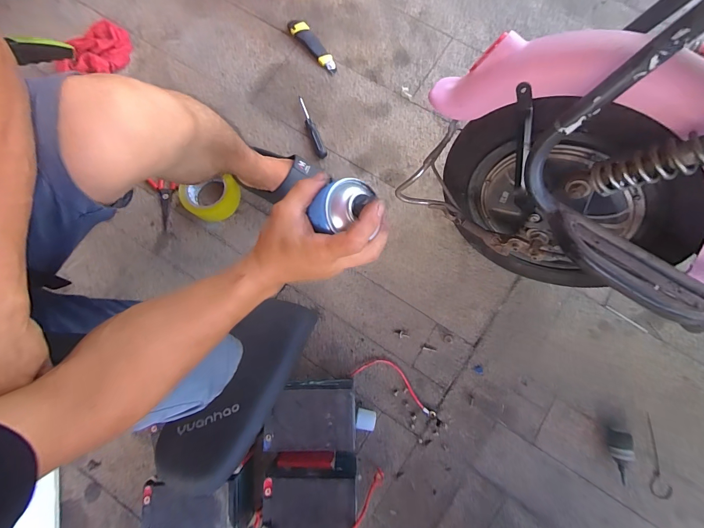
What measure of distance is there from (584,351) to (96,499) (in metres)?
0.939

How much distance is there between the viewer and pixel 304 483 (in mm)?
519

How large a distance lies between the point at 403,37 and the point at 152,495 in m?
1.031

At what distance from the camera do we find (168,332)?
0.311 m

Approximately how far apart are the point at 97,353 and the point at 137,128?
0.200 metres

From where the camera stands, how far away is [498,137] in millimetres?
480

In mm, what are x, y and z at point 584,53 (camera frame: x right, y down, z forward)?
(252, -228, 370)

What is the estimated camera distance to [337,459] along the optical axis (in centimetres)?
58.4

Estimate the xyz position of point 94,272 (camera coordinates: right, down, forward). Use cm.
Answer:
(-53.2, 1.9, 70.2)

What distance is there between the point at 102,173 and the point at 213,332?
0.572 ft

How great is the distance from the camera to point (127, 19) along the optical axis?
2.696ft

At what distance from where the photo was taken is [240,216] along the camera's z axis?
726mm

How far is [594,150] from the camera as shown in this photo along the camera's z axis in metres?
0.435

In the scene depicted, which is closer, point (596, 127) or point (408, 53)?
point (596, 127)

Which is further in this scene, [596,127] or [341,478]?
[341,478]

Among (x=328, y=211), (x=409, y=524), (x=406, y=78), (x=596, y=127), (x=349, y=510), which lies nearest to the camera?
(x=328, y=211)

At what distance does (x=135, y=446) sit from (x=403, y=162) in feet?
2.507

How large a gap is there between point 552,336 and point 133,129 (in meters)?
0.724

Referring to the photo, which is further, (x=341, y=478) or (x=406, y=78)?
(x=406, y=78)

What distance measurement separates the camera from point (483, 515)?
579 mm

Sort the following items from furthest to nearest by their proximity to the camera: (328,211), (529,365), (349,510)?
(529,365) > (349,510) > (328,211)

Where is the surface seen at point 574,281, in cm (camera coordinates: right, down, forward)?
(39.0, 3.1, 59.8)

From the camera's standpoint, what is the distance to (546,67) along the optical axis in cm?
39.2
